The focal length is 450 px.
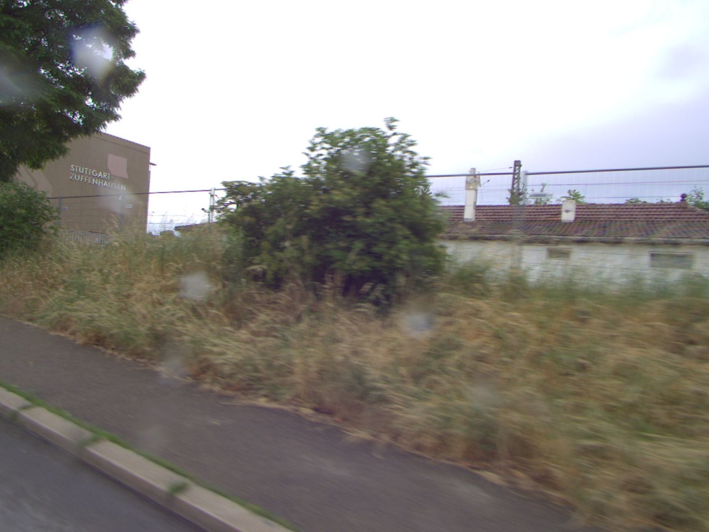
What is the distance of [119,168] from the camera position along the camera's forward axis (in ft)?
129

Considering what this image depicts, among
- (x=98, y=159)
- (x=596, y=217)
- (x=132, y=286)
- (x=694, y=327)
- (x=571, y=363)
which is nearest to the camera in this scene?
(x=571, y=363)

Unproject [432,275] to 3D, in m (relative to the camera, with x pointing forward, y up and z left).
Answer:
(6.78, -0.14, -1.15)

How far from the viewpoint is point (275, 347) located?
209 inches

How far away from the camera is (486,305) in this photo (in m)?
5.88

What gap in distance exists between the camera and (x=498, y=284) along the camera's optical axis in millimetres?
6720

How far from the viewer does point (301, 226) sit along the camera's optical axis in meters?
7.15

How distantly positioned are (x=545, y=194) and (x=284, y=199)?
13.5ft

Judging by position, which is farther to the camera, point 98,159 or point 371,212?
point 98,159

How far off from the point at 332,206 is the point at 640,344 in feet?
12.7

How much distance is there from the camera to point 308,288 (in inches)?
265

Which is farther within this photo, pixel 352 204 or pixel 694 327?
pixel 352 204

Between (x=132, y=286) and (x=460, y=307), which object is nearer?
(x=460, y=307)

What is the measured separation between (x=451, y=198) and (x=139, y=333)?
4907 millimetres

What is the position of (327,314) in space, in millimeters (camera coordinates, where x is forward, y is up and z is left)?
(5507, -564, 338)

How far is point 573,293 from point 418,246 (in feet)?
6.72

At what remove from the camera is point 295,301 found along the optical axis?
6.42 m

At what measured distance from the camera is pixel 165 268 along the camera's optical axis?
27.2ft

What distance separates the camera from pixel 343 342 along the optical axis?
17.2 feet

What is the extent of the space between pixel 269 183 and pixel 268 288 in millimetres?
1741

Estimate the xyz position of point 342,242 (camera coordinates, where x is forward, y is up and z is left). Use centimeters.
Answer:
(641, 31, 18)

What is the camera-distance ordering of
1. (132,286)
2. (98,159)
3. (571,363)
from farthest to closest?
1. (98,159)
2. (132,286)
3. (571,363)

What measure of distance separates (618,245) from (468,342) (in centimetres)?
1498
